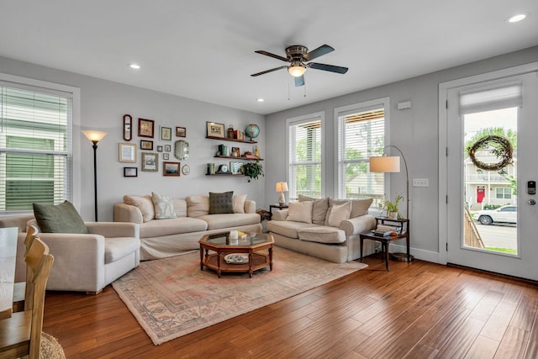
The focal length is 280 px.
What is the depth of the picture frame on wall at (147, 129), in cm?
489.5
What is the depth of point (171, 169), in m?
5.199
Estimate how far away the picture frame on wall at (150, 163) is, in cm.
496.7
